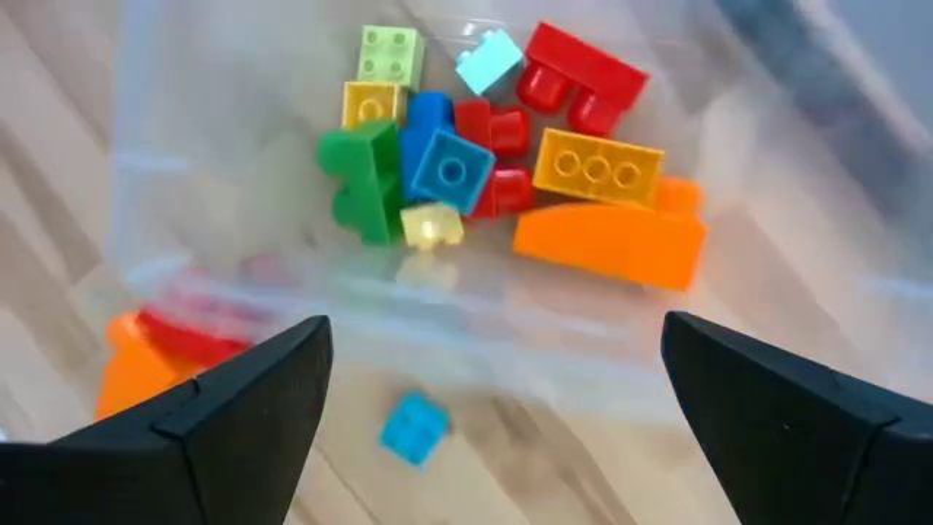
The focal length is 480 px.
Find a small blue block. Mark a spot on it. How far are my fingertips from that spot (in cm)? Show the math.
Where the fingertips would meet: at (509, 343), depth ≈ 10.9 cm
Small blue block: at (419, 420), depth ≈ 28.6 cm
Ahead = object depth − fingertip depth = 28.6 − 10.9 = 17.7 cm
Right of the fingertips ≈ -3.7 cm
Down from the fingertips ≈ 7.7 cm
Straight-line distance = √(ahead² + right² + down²) = √(17.7² + (-3.7)² + 7.7²) = 19.7 cm
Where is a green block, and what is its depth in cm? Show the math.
Position in the image: (394, 44)
Edge pixels: (360, 52), (424, 60)
Apparent span = √((424 − 360)² + (60 − 52)²) = 64 px
True span ≈ 3.7 cm
Depth = focal length × true span / apparent span = 480 × 3.7 / 64 = 27.8 cm
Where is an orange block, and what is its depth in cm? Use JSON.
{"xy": [143, 372], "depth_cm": 29.8}
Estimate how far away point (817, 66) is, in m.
0.259
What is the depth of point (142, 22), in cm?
31.1
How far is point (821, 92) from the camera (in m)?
0.260
